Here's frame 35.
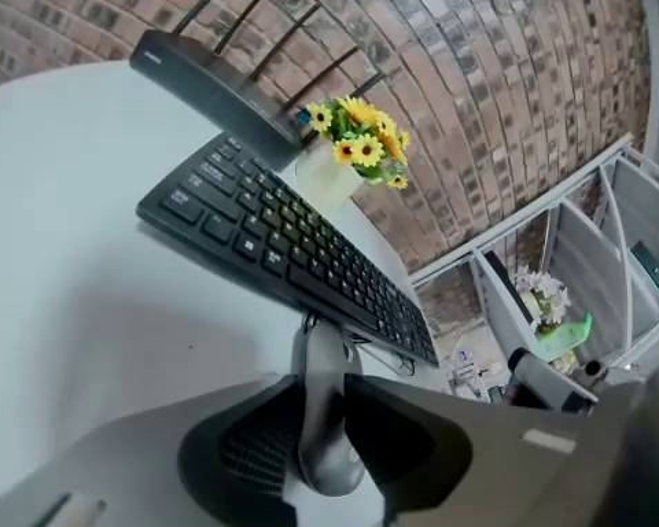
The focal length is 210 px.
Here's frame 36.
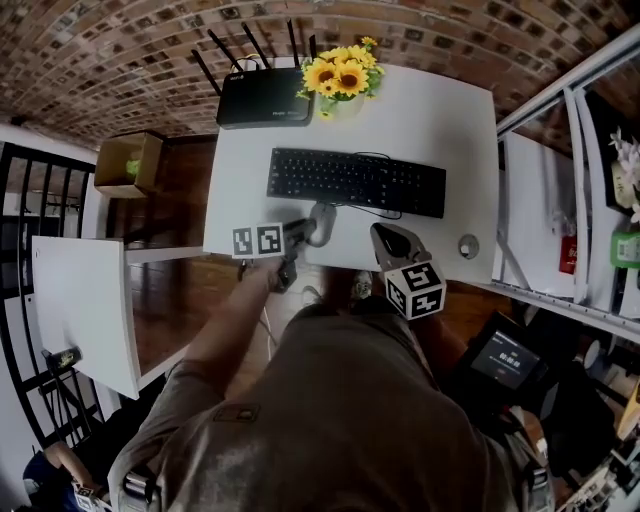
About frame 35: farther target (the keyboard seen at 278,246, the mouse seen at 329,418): The keyboard.
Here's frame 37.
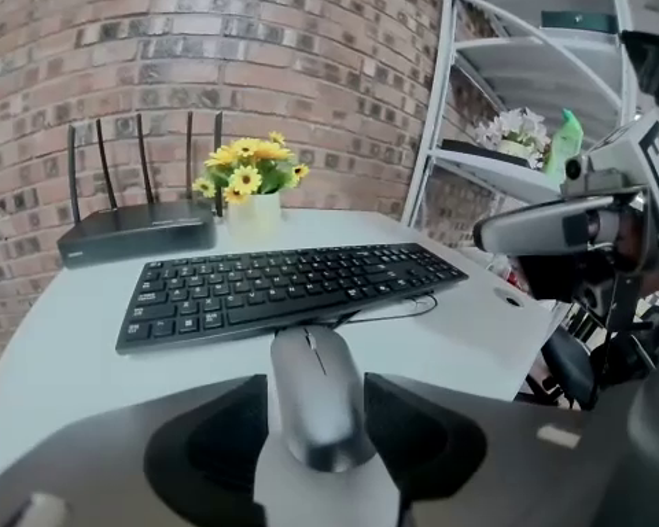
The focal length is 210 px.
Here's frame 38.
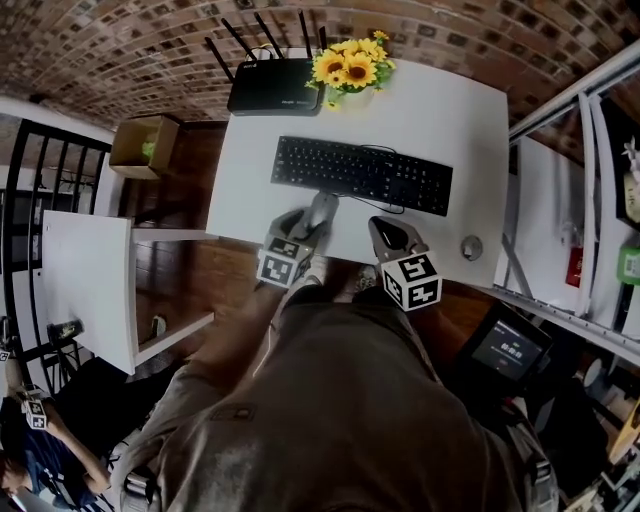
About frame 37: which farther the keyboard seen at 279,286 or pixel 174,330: The keyboard seen at 279,286.
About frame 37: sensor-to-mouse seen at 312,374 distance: 11.5 cm.
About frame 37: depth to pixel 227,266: 20.4 cm.
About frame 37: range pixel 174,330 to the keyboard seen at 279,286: 9.9 cm.
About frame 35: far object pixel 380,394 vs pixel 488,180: Pixel 488,180.
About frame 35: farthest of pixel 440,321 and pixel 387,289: Pixel 440,321.
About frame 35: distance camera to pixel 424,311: 110.8 cm.
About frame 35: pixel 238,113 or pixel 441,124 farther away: Pixel 441,124.
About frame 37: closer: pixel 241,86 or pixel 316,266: Pixel 316,266.
